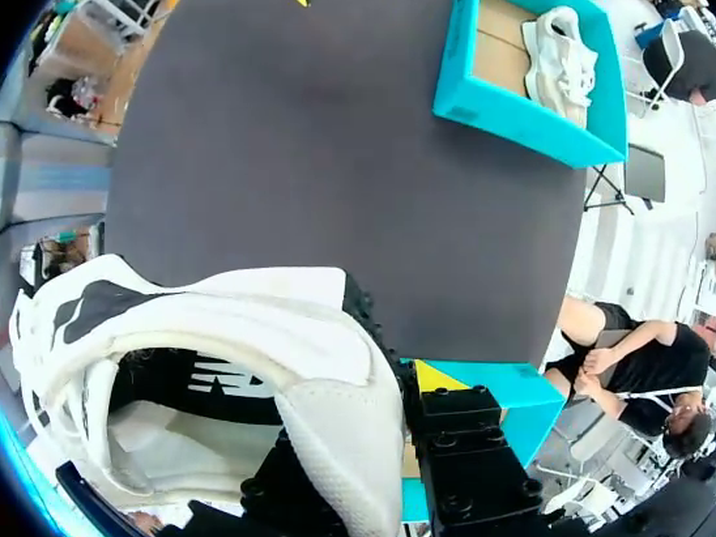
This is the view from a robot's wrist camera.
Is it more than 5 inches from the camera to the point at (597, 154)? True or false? true
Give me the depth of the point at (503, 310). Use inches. around 17.1 inches
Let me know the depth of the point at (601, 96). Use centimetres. around 26.0 centimetres
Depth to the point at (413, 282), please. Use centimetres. around 42.5 centimetres
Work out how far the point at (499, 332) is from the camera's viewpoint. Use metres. around 0.442 metres
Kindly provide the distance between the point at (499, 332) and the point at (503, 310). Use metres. around 0.043 metres
